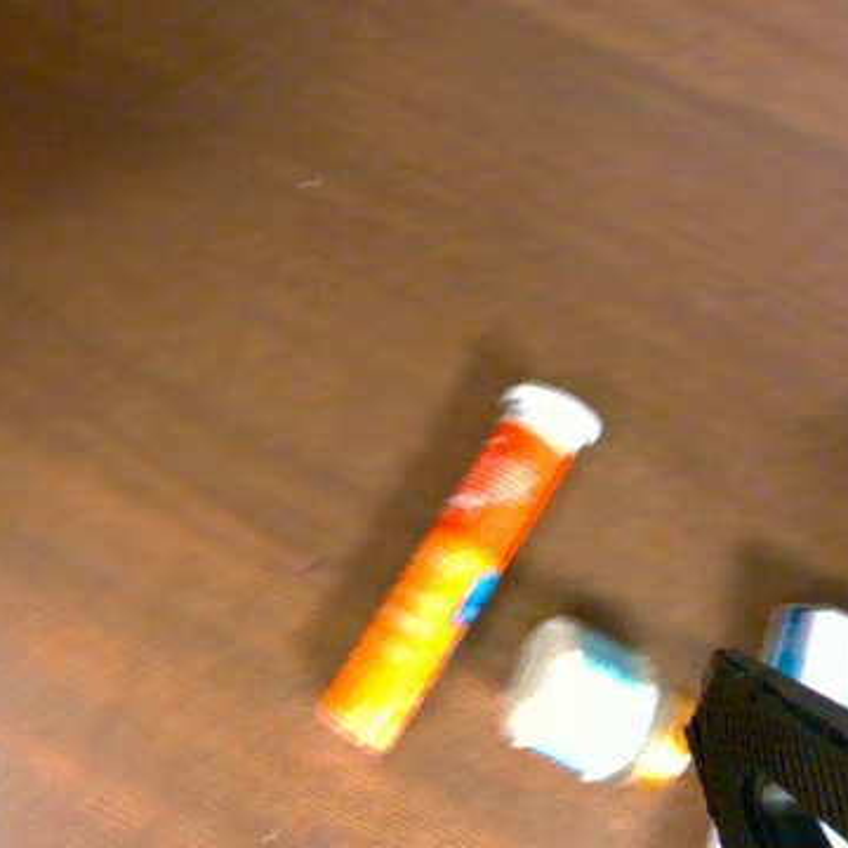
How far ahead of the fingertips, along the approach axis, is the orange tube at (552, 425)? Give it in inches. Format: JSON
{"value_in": 6.9}

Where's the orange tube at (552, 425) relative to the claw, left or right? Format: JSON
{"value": "right"}

